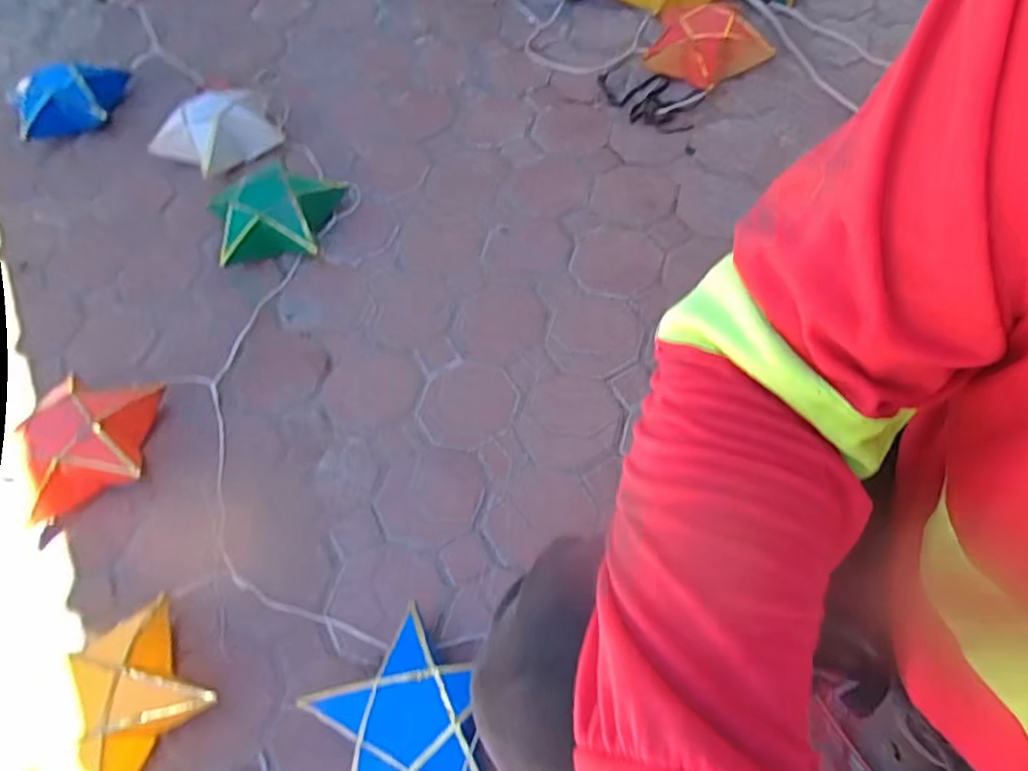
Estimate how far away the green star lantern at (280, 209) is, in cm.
103.9
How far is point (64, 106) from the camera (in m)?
1.171
